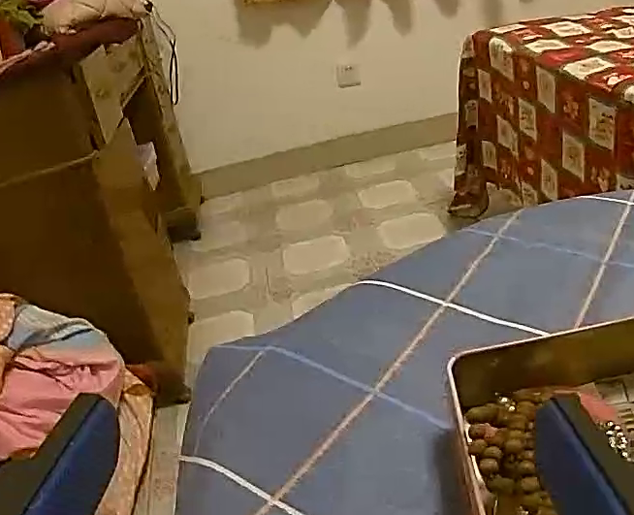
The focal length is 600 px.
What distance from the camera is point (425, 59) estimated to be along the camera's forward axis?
2.231 meters

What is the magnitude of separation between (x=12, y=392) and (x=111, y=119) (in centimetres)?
57.9

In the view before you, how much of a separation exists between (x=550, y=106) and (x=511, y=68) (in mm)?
179

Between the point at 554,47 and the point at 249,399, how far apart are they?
3.295 ft

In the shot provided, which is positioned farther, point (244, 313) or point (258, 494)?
point (244, 313)

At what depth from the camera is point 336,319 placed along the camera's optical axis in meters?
0.405

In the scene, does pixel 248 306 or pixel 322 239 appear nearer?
pixel 248 306

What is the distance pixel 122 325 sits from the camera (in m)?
1.204

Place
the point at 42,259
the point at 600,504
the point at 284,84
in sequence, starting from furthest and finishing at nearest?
the point at 284,84 > the point at 42,259 > the point at 600,504

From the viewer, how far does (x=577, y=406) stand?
0.102 m

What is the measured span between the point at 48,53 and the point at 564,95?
907mm

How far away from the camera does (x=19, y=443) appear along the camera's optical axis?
0.913m

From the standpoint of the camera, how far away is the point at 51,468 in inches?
3.36

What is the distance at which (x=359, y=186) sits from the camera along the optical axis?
215.6cm

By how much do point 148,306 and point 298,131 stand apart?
1279 mm

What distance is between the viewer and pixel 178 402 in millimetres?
1287

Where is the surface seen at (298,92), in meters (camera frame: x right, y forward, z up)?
(-0.073, 2.228, 0.630)

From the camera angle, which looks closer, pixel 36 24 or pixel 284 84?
pixel 36 24

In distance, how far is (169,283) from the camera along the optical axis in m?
1.401

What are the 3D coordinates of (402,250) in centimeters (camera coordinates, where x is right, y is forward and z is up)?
(24.4, 169.2, 1.9)

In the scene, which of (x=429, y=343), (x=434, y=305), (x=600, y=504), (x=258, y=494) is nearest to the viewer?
(x=600, y=504)

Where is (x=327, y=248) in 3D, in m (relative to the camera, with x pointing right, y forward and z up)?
(0.031, 1.796, 0.026)

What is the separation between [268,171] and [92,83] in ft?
4.349
